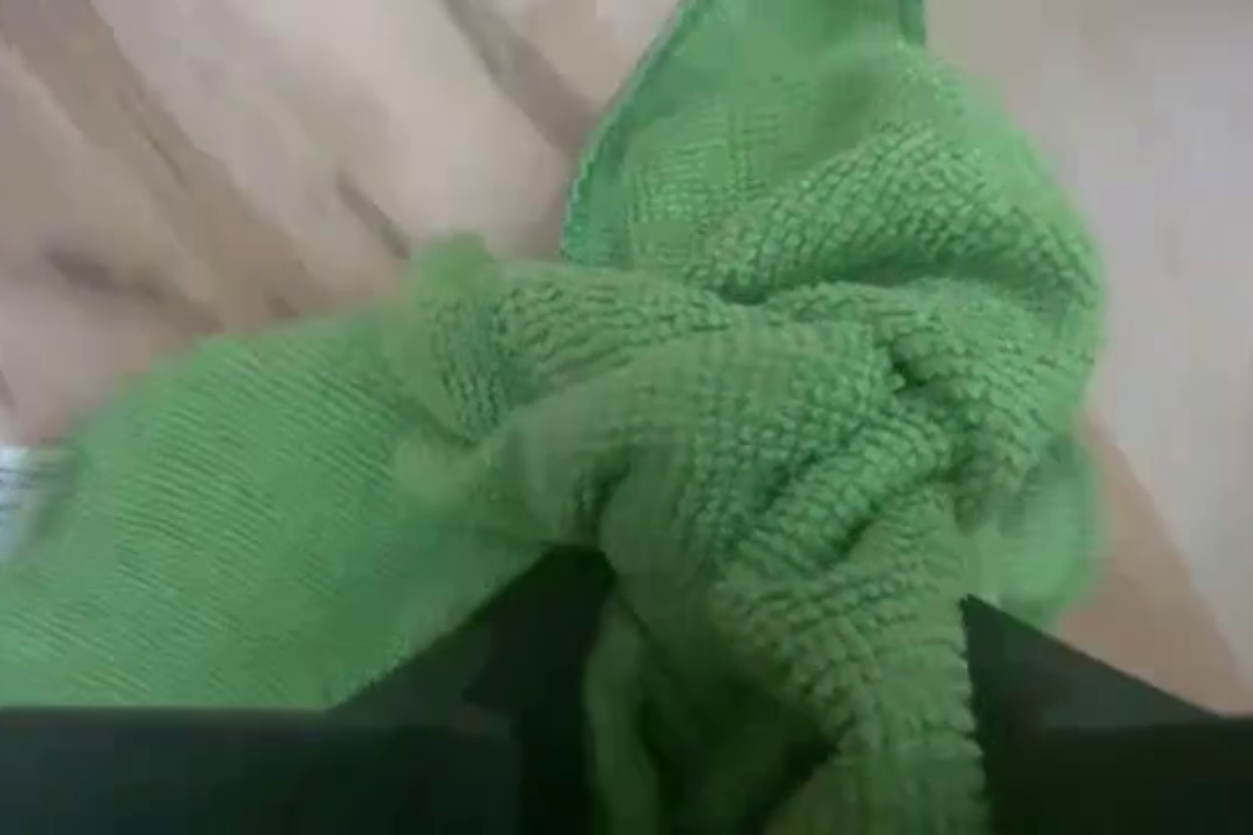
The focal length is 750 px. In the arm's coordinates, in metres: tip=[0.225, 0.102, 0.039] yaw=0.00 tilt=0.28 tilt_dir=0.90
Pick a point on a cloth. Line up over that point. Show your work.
Cloth: pixel (822, 546)
Spot straight below the gripper: (709, 550)
Offset right in the picture: about 0.004 m
Offset up in the picture: about 0.009 m
Picture right, in the arm's axes = (cos(yaw), sin(yaw)) = (cos(0.00), sin(0.00)) = (1.000, 0.000)
Picture up, in the arm's axes = (-sin(yaw), cos(yaw)) = (0.000, 1.000)
Move = offset right * picture right + offset up * picture up = 0.004 * (1.000, 0.000) + 0.009 * (0.000, 1.000) = (0.004, 0.009) m
New position = tip + move = (0.225, 0.102) + (0.004, 0.009) = (0.229, 0.111) m
Length of the move = sqrt(0.004^2 + 0.009^2) = 0.010 m
Lined up already (within 0.02 m)? 0.010 < 0.02, so yes
